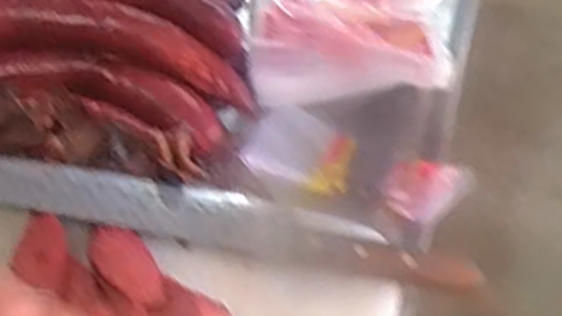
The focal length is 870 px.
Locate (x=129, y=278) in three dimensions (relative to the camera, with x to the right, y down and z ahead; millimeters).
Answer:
(-89, 71, 514)

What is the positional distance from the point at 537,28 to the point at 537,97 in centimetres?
20.0

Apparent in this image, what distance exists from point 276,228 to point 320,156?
86 mm

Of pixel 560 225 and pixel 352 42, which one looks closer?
pixel 352 42

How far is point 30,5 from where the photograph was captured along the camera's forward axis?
2.111 feet

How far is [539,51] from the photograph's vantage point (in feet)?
6.437

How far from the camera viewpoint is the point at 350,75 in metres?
0.695

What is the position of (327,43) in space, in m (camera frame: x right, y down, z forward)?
(0.036, -0.089, 0.683)

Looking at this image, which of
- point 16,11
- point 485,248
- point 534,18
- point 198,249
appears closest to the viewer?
point 198,249

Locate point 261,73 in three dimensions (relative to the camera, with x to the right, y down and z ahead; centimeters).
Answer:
(-1.6, -6.7, 70.2)

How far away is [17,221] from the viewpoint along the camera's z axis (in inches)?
22.60

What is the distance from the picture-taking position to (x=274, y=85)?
70.7 centimetres

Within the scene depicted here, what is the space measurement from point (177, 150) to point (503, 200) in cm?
118.1

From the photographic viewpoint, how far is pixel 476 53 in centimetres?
189.0

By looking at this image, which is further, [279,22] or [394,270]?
[279,22]

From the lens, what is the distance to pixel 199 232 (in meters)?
0.586

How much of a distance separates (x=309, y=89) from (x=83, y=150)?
0.630 ft

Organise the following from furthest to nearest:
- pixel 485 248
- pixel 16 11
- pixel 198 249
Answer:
pixel 485 248 > pixel 16 11 > pixel 198 249

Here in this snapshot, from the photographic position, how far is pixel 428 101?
0.710m

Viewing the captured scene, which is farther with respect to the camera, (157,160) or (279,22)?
(279,22)

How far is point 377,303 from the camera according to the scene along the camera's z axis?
567 mm

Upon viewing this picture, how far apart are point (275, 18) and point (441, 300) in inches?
34.54

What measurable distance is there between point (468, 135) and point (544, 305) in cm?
40.4
